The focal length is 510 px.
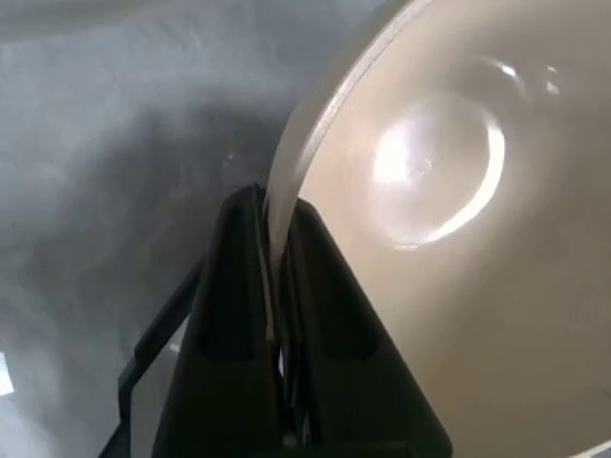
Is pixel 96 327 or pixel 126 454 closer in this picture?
pixel 126 454

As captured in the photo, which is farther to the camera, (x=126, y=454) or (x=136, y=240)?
(x=136, y=240)

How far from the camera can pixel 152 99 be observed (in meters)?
0.597

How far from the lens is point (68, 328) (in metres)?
0.636

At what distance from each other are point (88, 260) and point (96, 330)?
0.325ft

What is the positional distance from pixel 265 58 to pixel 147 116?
0.163 m

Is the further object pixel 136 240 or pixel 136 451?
pixel 136 240

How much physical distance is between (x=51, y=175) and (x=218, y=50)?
258 millimetres

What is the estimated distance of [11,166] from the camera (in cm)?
56.8

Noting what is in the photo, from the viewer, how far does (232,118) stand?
0.630m

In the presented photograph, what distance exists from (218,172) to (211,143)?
0.127ft

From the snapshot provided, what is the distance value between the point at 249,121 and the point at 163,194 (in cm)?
14.4

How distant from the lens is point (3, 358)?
0.625 m

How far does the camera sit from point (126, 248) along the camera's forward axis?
0.631 m

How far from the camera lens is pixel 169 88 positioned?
60.0 cm

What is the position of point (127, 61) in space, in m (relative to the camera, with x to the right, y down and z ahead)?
(-0.214, -0.202, 0.579)

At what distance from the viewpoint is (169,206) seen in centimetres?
63.3

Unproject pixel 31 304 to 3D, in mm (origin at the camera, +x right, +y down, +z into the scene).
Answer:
(-360, 99, 615)

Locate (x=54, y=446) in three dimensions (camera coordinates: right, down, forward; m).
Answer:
(-0.362, 0.316, 0.678)

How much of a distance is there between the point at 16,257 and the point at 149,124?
24.2 centimetres

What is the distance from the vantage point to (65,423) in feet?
2.198
